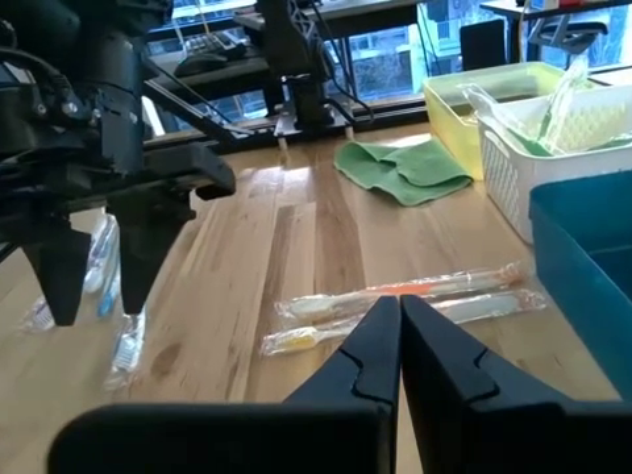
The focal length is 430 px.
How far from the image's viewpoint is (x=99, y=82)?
30.0cm

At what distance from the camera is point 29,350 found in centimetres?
36.6

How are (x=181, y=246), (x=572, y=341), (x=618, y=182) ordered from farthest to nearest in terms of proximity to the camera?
(x=181, y=246) > (x=618, y=182) > (x=572, y=341)

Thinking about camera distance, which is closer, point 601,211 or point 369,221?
point 601,211

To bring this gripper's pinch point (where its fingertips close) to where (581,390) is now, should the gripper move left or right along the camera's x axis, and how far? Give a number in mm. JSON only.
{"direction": "right", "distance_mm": 129}

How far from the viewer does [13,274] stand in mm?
485

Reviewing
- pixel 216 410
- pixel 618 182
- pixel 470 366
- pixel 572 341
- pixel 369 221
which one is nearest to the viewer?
pixel 216 410

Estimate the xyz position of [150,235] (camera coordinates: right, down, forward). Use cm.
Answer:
(-10.7, -0.1, 29.3)

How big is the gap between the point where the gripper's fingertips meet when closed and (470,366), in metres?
0.042

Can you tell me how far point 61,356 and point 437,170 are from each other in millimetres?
402

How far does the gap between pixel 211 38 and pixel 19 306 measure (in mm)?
1070

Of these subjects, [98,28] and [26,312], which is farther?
[26,312]

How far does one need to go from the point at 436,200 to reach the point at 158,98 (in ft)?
1.483

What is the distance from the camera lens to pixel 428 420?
0.075m

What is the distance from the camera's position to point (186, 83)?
100.9 cm

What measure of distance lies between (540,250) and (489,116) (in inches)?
6.28

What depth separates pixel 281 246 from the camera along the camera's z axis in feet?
1.409

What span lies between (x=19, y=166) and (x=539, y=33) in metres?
3.387

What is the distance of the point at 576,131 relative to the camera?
415 millimetres

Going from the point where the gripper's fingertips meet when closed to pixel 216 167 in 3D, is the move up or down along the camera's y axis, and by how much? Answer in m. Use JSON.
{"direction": "up", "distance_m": 0.063}

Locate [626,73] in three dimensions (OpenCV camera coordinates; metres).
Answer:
(2.550, -1.355, 3.218)

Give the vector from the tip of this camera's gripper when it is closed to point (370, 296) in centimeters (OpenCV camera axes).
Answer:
(2.1, 2.9, 22.8)

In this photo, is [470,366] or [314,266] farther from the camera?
[314,266]

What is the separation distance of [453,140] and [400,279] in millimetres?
238

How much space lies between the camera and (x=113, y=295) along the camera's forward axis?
0.404 metres

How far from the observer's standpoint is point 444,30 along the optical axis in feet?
10.969

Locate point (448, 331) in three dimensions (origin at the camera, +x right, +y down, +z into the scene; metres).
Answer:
(0.026, 0.018, 0.080)
